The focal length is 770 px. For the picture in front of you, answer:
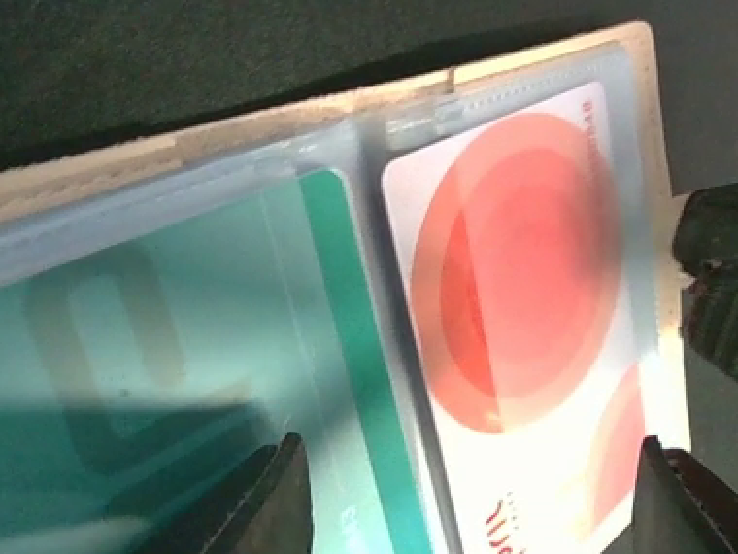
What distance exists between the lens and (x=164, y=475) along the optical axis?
92 mm

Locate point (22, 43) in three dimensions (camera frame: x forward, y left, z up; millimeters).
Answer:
(85, 37, 25)

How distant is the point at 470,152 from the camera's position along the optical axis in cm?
11.6

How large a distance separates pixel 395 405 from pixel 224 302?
0.105 ft

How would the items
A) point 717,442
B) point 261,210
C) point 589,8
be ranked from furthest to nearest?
point 717,442 > point 589,8 > point 261,210

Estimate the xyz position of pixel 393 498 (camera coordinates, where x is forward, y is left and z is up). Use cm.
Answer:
(11.4, -0.4, -3.2)

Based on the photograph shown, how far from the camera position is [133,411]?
0.089m

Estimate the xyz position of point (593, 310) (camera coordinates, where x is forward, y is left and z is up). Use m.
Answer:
(0.140, -0.042, -0.006)

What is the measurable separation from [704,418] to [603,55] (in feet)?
0.333

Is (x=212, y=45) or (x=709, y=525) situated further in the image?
(x=212, y=45)

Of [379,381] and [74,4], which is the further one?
[379,381]

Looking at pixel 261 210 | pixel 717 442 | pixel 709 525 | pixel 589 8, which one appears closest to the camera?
pixel 709 525

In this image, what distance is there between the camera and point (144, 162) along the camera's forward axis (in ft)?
0.302

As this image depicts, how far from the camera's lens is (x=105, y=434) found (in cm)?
8.8

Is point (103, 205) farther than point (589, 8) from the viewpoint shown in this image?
No

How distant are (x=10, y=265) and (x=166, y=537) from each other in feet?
0.103

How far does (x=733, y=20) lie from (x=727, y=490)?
140mm

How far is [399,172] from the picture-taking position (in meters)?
0.108

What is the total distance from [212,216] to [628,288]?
0.090m

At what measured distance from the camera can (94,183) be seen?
0.289 feet

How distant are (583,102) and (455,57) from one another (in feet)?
0.089

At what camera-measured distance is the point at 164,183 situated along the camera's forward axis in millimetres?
89

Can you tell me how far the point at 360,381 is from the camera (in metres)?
0.107
